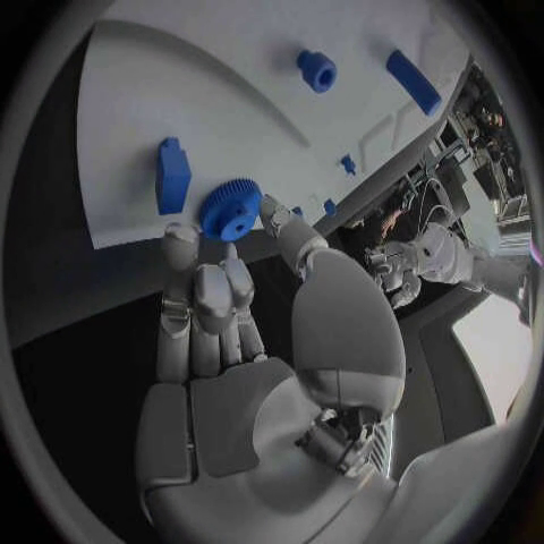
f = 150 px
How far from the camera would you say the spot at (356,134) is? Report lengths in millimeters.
123 mm.
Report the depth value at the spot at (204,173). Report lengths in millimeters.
89 mm.
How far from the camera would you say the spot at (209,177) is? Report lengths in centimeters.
9.3 cm.
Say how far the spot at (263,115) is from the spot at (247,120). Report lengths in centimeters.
1.0 cm.
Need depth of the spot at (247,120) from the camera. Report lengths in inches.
2.8 in.
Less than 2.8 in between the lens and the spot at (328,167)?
No.
